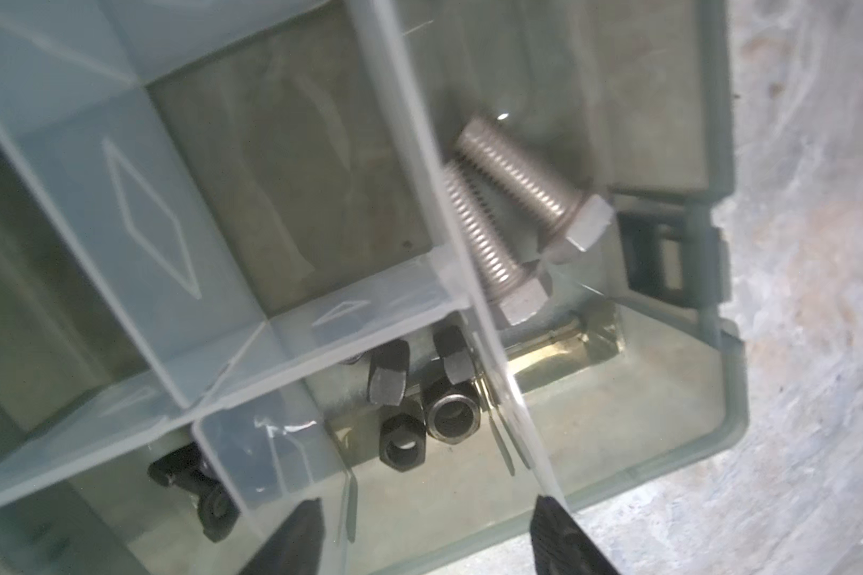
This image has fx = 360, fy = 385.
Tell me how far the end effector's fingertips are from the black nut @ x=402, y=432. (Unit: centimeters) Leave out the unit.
4.3
